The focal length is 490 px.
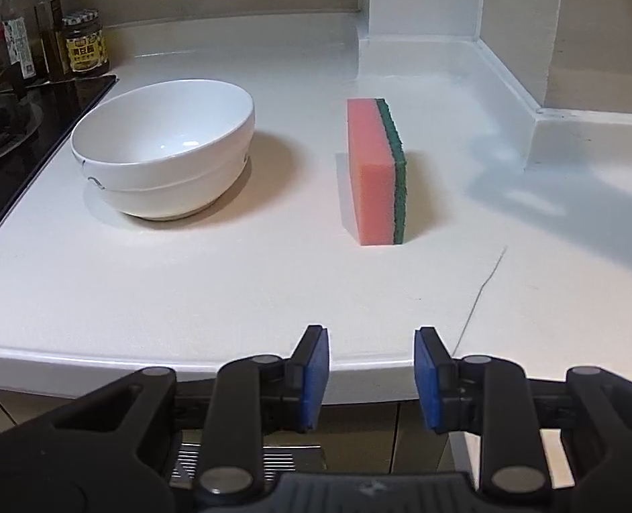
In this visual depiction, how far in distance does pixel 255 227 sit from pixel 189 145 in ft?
0.418

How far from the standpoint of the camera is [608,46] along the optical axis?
35.8 cm

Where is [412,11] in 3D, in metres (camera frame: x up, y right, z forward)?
(0.304, 0.115, 0.562)

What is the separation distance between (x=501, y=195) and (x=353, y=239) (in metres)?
0.140

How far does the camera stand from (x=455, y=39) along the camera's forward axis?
0.577 m

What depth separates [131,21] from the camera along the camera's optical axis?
69.7 cm

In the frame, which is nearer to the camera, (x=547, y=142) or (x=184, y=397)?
(x=184, y=397)

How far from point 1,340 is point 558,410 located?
1.133ft

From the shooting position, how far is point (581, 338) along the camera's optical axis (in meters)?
0.284

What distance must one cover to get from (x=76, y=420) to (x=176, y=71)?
674mm

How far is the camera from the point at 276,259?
0.357 meters

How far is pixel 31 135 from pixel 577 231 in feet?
1.952

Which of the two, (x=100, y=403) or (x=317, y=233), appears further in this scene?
(x=317, y=233)

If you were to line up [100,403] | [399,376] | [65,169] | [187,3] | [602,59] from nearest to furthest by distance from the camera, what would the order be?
[100,403], [399,376], [602,59], [65,169], [187,3]

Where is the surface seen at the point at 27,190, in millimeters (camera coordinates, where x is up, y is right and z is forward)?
(61, -297, 449)

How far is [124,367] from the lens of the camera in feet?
0.939

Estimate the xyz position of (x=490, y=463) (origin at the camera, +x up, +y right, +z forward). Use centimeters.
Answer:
(-2.9, 2.3, 6.2)

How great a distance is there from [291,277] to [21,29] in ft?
2.038

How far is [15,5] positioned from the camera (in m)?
0.592

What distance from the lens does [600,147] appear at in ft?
1.350

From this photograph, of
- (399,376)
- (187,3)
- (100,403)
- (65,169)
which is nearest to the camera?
(100,403)

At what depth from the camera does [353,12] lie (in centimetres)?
69.2

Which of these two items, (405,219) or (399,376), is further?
(405,219)
